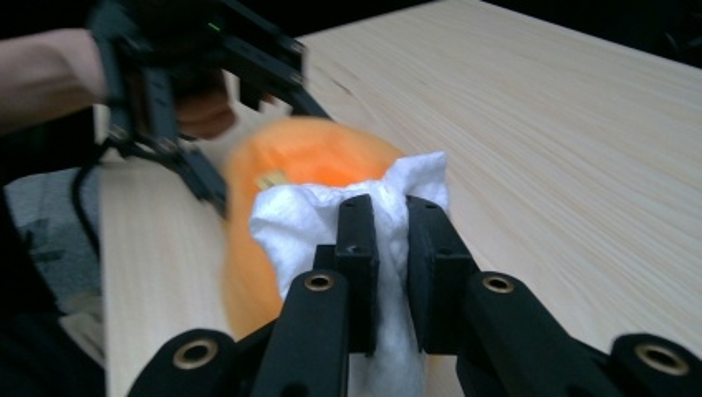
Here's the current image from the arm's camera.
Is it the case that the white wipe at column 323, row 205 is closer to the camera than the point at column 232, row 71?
Yes.
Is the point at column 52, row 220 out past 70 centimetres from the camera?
Yes.
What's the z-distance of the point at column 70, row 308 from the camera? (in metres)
Approximately 0.355 metres.
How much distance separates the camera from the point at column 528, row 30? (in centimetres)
Depth: 50.2 centimetres.
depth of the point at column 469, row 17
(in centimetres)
The camera is 55.7 centimetres from the point at column 469, row 17.
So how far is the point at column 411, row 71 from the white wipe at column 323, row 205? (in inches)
Around 15.1 inches.
